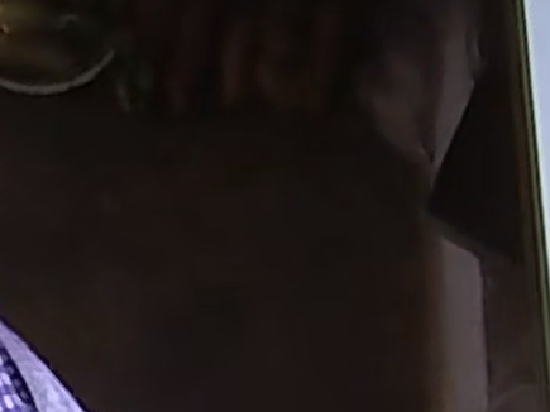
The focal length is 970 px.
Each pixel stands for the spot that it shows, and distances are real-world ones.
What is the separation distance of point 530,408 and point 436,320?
16.7 cm

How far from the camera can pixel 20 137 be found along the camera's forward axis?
1.510 metres

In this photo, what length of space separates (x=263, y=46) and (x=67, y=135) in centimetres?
34.1

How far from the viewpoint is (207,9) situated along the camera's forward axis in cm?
138.8

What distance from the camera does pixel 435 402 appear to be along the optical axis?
121.7 centimetres

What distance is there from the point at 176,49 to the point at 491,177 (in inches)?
21.52

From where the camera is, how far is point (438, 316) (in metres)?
1.191

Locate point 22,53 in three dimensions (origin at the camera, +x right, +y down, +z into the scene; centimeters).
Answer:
(-39.1, -23.5, 146.1)

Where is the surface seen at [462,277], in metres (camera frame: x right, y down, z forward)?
(0.214, 0.080, 1.169)

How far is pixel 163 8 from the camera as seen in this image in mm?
1397

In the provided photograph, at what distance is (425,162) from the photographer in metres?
1.457

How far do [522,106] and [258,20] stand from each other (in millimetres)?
798

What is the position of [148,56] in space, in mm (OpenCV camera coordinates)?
(-193, -229, 1466)

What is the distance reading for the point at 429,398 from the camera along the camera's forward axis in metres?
1.231

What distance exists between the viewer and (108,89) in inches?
56.63

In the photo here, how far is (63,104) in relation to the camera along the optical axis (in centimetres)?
150.6
